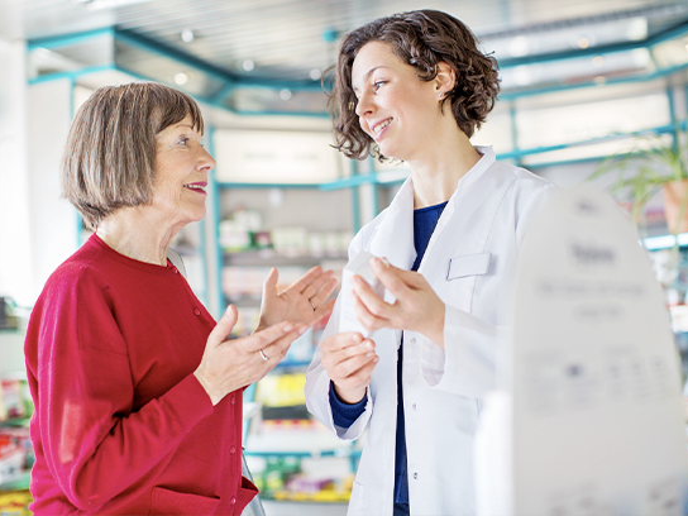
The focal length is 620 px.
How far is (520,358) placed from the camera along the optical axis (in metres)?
0.72

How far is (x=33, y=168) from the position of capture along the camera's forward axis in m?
4.67

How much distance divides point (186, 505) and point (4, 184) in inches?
165

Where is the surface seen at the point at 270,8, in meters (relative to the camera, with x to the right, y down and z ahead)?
(-0.56, -1.89, 4.71)

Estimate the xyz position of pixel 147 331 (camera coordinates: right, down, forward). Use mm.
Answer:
(-415, 156, 1313)

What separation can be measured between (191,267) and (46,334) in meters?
4.23

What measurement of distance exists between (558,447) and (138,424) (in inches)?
30.7

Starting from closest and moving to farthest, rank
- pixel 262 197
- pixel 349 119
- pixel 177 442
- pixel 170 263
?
pixel 177 442
pixel 170 263
pixel 349 119
pixel 262 197

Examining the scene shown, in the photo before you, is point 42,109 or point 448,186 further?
point 42,109

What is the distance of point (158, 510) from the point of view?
4.07 ft

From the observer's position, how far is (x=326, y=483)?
486 centimetres

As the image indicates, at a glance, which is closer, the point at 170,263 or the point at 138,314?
the point at 138,314

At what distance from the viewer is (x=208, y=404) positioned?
1239 mm

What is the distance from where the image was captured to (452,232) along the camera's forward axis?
4.72 feet

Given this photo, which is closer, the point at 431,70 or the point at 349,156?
the point at 431,70

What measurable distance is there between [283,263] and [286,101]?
1.65m

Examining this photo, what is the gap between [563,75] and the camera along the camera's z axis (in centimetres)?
568

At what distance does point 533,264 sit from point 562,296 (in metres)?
0.06

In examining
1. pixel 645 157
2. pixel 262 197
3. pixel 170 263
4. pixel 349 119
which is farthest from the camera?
pixel 262 197

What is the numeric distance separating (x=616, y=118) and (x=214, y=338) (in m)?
5.28

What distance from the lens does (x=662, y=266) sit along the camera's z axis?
383cm

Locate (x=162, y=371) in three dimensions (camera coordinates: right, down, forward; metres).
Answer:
(-0.38, 0.24, 1.31)

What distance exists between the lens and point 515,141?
18.6ft
